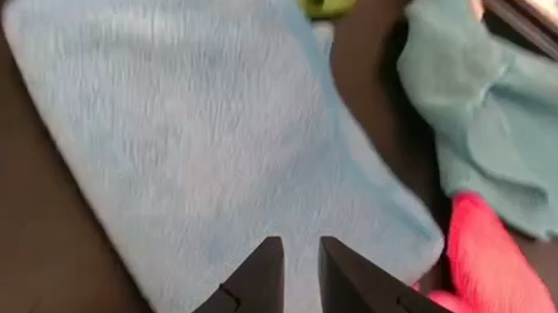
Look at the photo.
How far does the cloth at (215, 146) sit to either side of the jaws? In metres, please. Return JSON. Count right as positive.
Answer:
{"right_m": -0.035}
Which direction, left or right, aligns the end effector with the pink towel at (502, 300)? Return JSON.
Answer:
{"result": "right"}
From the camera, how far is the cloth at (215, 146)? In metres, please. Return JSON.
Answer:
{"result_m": 0.192}
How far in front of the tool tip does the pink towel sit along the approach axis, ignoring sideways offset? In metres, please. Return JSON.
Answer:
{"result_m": 0.086}
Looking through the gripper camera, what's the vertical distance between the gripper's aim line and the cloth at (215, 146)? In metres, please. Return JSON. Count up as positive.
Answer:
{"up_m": 0.008}
